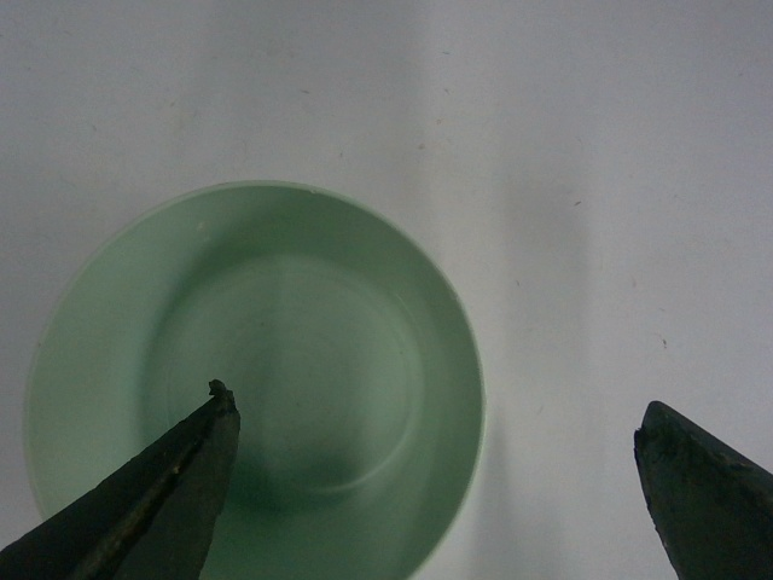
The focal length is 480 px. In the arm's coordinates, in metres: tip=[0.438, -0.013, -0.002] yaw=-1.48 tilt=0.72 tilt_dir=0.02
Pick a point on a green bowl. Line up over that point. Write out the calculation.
Green bowl: pixel (255, 387)
Going straight down, the gripper lands at: (412, 401)
Error right in the image ≈ -0.054 m
Error up in the image ≈ 0.003 m
Image right, in the arm's axes = (cos(yaw), sin(yaw)) = (cos(-1.48), sin(-1.48)) = (0.091, -0.996)
Image up, in the arm's axes = (-sin(yaw), cos(yaw)) = (0.996, 0.091)
Move = error right * image right + error up * image up = -0.054 * (0.091, -0.996) + 0.003 * (0.996, 0.091) = (-0.002, 0.054) m
Goal = tip + move = (0.438, -0.013) + (-0.002, 0.054) = (0.436, 0.041) m
Distance to move = sqrt((-0.002)^2 + 0.054^2) = 0.054 m
Already lined up (within 0.02 m)? 0.054 >= 0.02, so no
